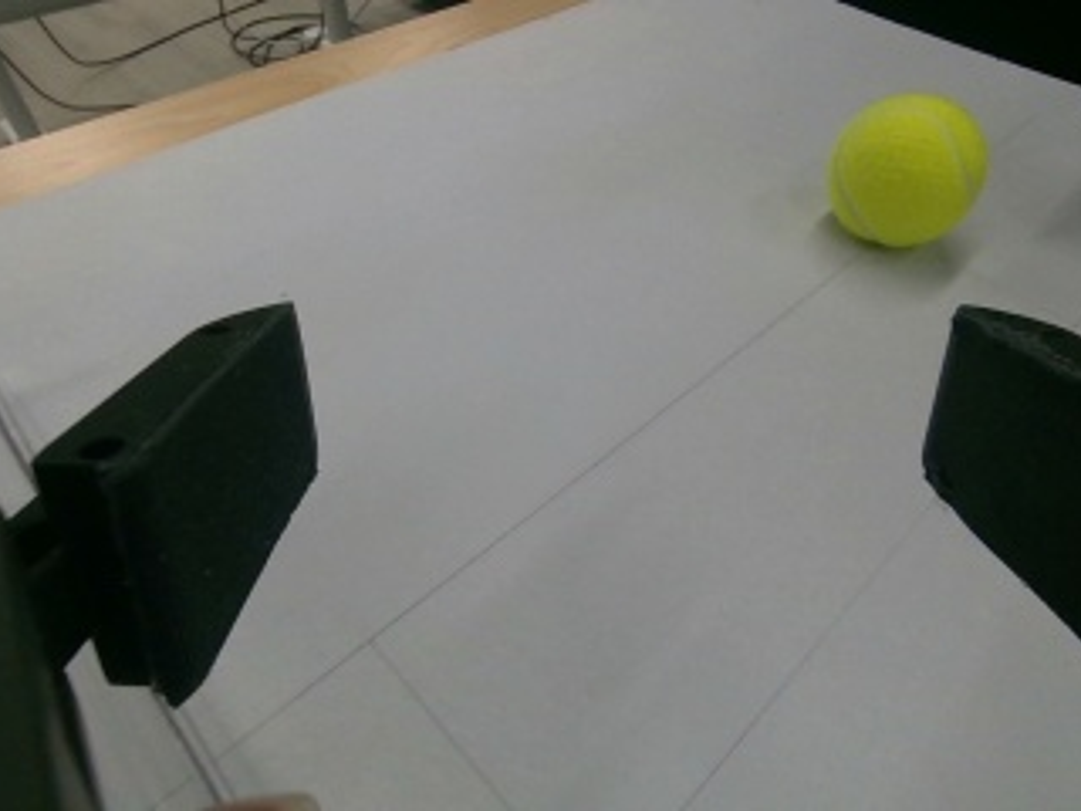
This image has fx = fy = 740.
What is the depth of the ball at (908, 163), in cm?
31.8
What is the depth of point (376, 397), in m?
0.270
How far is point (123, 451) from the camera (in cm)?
6.5
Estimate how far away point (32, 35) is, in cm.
198.2
